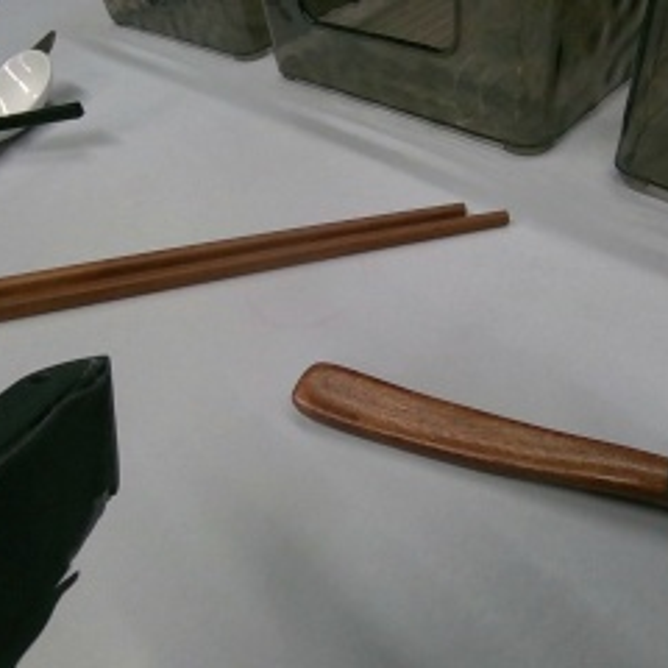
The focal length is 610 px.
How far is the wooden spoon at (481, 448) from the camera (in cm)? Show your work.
True size ≈ 1.4 cm
Endpoints: (476, 469), (492, 412)
Size in pixels = √((492 - 476)² + (469 - 412)²) = 59 px
Depth = focal length × true size / size in pixels = 610 × 1.4 / 59 = 14.5 cm
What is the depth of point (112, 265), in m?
0.211
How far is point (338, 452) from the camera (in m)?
0.153
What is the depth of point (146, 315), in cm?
20.0
